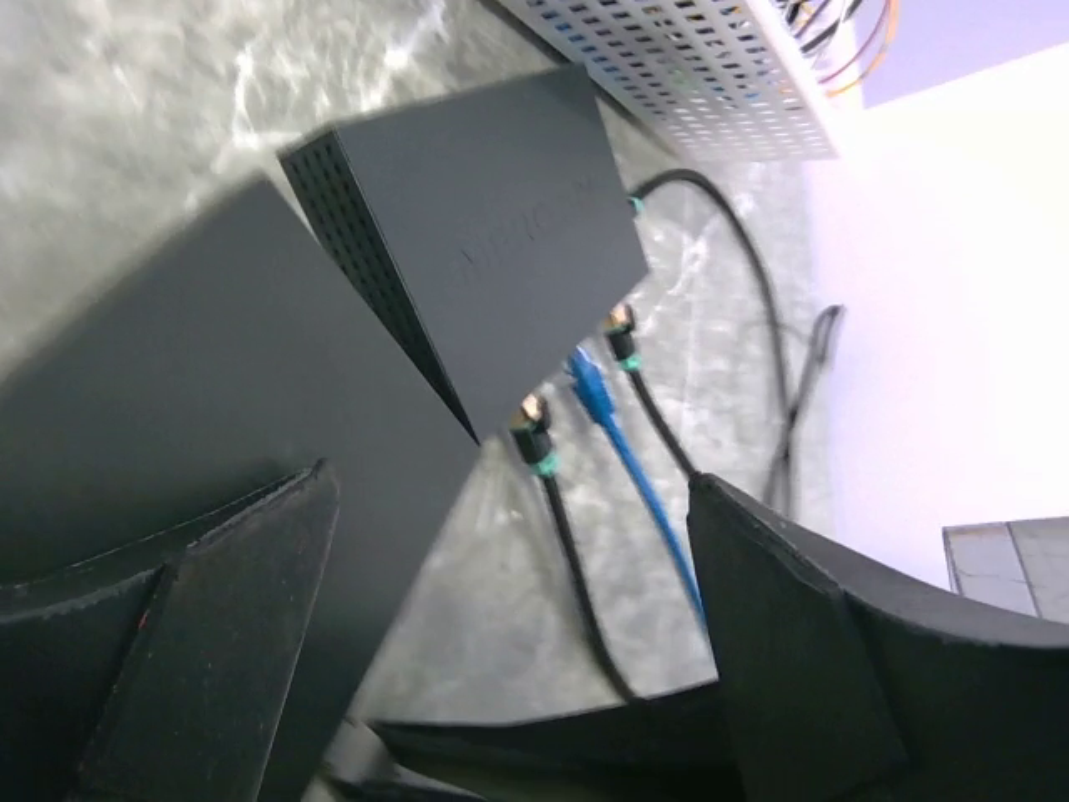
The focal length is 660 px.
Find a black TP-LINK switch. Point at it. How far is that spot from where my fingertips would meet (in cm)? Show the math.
Where the fingertips would meet: pixel (506, 483), depth ≈ 14.9 cm
Black TP-LINK switch: pixel (473, 209), depth ≈ 20.4 cm
Ahead = object depth - fingertip depth = 20.4 - 14.9 = 5.5 cm
Right of the fingertips ≈ -1.2 cm
Down from the fingertips ≈ -7.9 cm
Total distance = sqrt(ahead^2 + right^2 + down^2) = sqrt(5.5^2 + (-1.2)^2 + (-7.9)^2) = 9.7 cm
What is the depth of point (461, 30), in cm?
24.8
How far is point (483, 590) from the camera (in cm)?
23.0
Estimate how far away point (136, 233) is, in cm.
14.4
